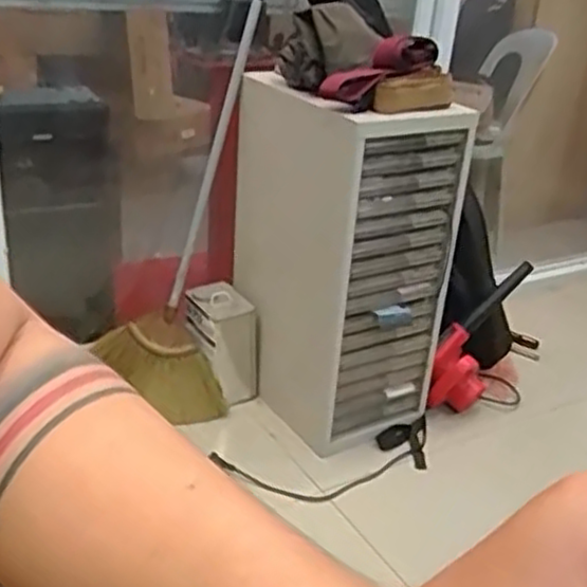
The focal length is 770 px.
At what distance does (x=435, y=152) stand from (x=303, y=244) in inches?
12.71

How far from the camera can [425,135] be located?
4.552ft

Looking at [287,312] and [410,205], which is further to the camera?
[287,312]

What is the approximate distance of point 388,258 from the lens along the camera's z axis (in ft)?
4.85

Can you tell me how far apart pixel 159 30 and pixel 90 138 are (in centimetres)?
136.3

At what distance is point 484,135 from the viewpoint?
8.731 ft

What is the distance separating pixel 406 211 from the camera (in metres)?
1.44

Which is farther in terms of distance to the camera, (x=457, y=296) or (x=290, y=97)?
(x=457, y=296)

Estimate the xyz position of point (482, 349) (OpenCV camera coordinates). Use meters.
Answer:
(0.452, 0.134, 1.819)

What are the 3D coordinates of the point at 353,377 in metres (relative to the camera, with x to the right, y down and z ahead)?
(0.125, 0.173, 1.582)

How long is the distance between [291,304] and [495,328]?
52.1 cm

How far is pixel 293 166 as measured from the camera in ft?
5.02

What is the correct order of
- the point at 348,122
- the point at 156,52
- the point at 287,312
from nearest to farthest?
the point at 348,122 → the point at 287,312 → the point at 156,52

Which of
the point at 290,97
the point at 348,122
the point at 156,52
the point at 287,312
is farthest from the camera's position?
the point at 156,52

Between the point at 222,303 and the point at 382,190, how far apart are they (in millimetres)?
469

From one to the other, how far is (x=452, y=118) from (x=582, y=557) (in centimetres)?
130.7

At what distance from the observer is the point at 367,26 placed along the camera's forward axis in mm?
1476

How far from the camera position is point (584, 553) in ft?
0.54

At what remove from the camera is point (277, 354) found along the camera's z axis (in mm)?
1685

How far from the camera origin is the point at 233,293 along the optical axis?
1711mm

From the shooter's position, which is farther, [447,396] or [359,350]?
[447,396]

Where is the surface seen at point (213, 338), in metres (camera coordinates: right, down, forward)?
(-0.176, 0.100, 1.687)

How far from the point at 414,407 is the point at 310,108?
693 millimetres
